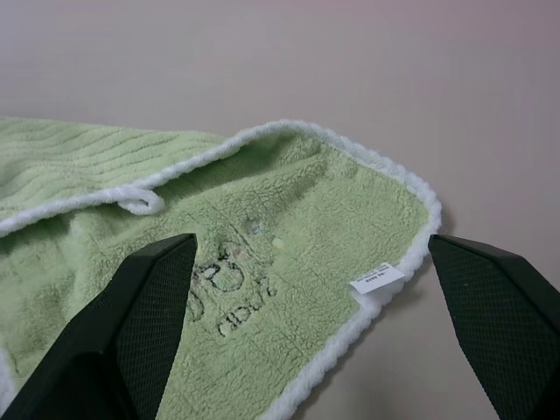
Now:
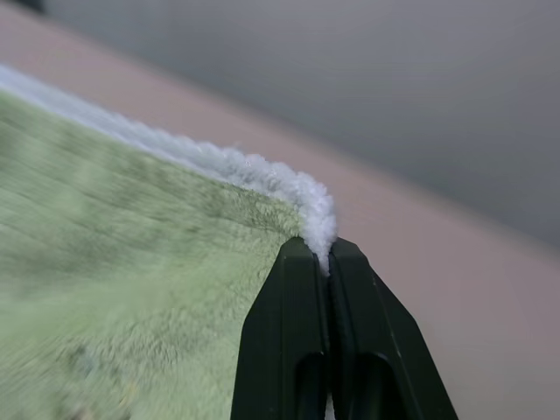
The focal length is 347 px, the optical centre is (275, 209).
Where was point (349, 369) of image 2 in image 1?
on the gripper
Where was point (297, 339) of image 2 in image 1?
on the gripper
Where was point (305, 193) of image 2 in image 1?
moved
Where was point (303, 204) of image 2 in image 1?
moved
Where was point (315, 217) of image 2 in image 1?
moved
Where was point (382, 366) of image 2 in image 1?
on the gripper
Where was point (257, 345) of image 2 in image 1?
on the gripper
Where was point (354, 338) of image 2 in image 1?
on the gripper
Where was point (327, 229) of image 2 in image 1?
moved
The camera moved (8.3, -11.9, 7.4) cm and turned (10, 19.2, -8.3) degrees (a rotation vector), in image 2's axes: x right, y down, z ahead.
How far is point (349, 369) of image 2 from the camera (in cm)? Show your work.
Match in image 1: it moves with the camera, so can't triangulate
Depth by eye ≈ 6.1 cm
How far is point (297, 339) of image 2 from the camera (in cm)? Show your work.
Match in image 1: it moves with the camera, so can't triangulate
Depth by eye ≈ 6.2 cm
